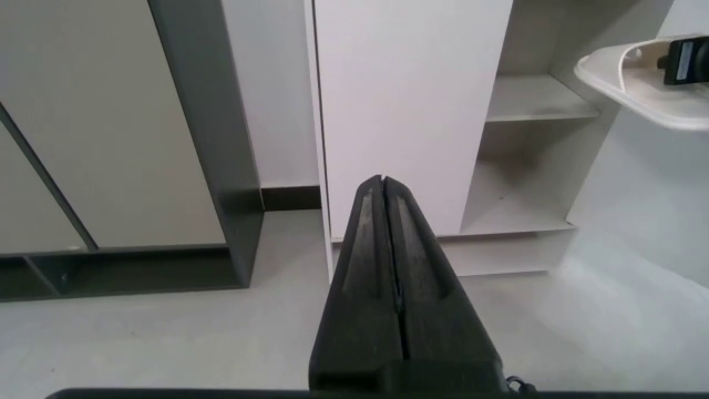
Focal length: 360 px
how far away is point column 173, row 345 from the camera in this shot
Give it in millimetres.
=> Roughly 645 mm
At what distance from the camera does point column 258, row 181 appear in millimetres?
=> Roughly 865 mm
Where along the depth axis is point column 288, row 382, counting from the camera in millimetres?
=> Roughly 584 mm
How far is it from point column 531, row 177 over to point column 258, row 181 in millimetres?
=> Roughly 609 mm
Along the viewing direction, how far away is point column 279, row 205 in millimetres?
=> Roughly 908 mm
